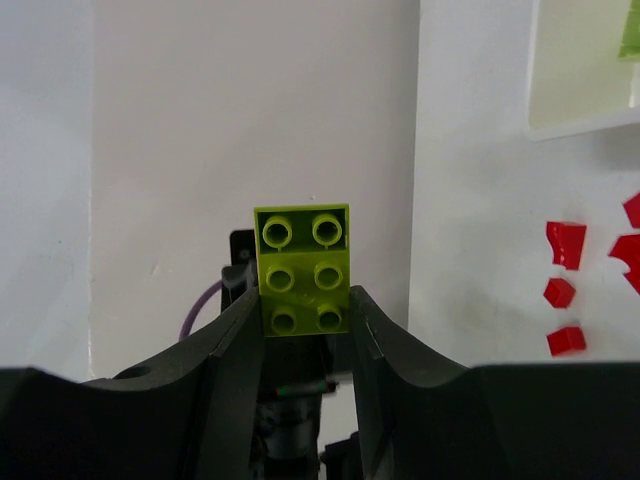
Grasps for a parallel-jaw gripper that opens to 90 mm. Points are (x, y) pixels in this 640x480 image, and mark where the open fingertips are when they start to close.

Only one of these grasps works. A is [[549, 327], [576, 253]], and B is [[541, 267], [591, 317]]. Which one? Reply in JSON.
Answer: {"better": "B", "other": "blocked"}

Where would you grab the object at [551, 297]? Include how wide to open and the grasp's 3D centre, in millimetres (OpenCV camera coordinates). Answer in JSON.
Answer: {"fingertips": [[541, 281], [587, 306]], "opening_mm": 51, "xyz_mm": [171, 36, 279]}

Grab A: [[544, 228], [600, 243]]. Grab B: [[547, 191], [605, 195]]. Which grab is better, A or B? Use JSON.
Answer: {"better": "A", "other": "misses"}

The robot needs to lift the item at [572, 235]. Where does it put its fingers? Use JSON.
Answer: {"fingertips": [[541, 258], [599, 219]]}

